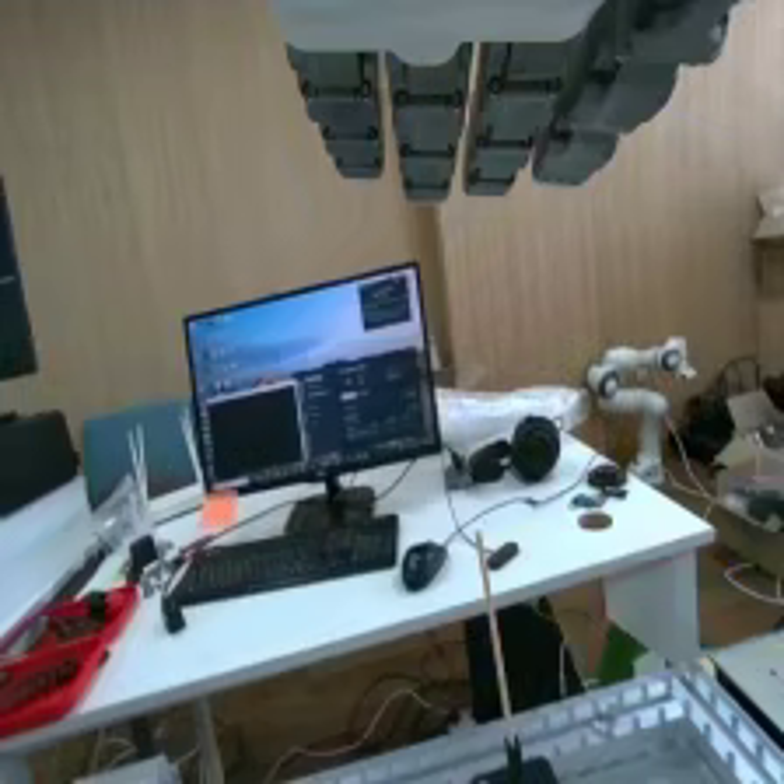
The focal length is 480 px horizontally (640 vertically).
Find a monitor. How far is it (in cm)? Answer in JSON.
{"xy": [323, 383], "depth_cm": 105.9}
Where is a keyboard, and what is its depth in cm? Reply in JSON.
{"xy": [295, 558], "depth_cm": 92.6}
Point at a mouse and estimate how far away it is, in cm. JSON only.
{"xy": [421, 561], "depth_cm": 79.7}
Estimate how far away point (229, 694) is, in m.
1.80
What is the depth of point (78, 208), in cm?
260.3
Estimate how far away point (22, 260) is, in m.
2.60
